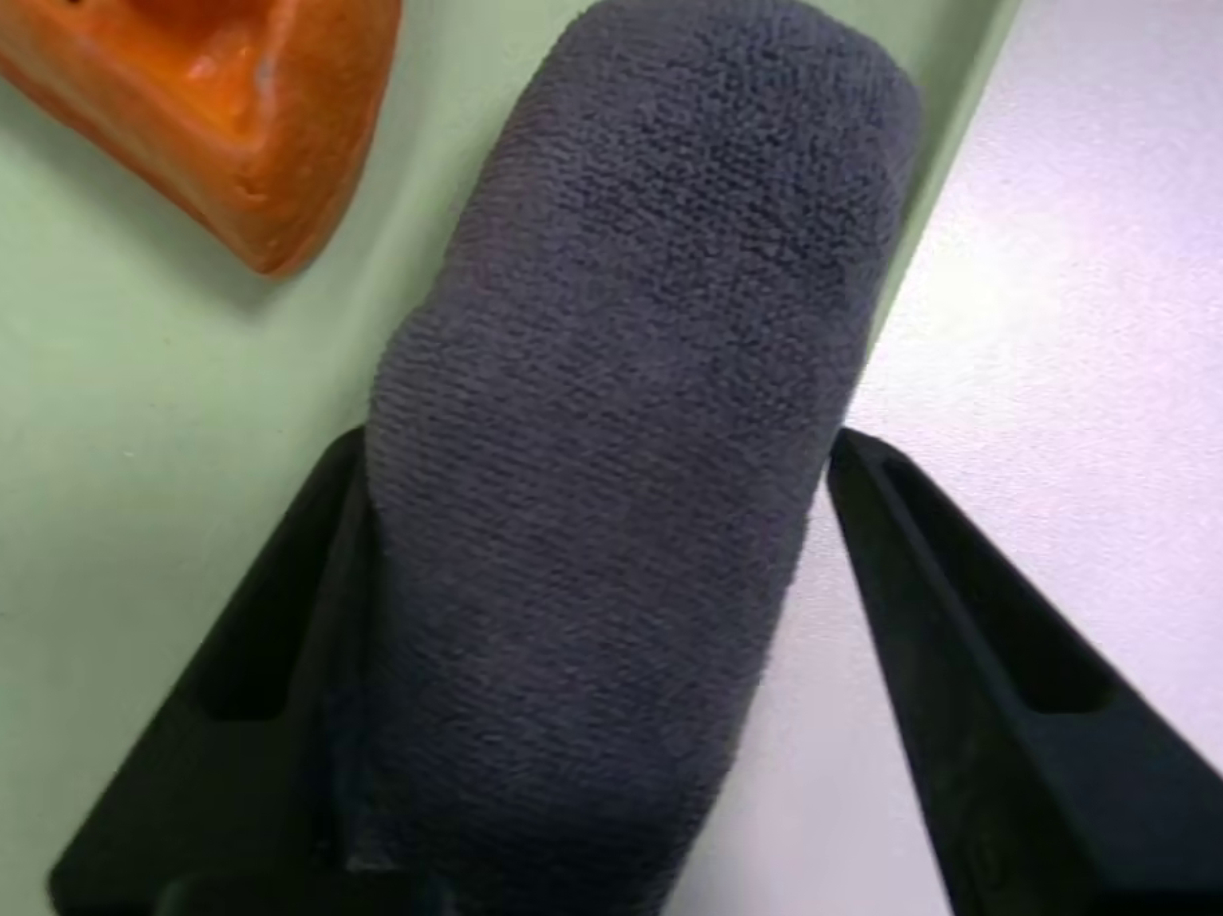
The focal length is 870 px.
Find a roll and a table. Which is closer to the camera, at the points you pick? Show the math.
Roll: pixel (611, 470), depth ≈ 10.1 cm
Table: pixel (1162, 334), depth ≈ 13.2 cm
Depths: 10.1 < 13.2
Answer: roll
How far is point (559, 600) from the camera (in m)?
0.101
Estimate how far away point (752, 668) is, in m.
0.107
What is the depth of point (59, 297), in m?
0.131
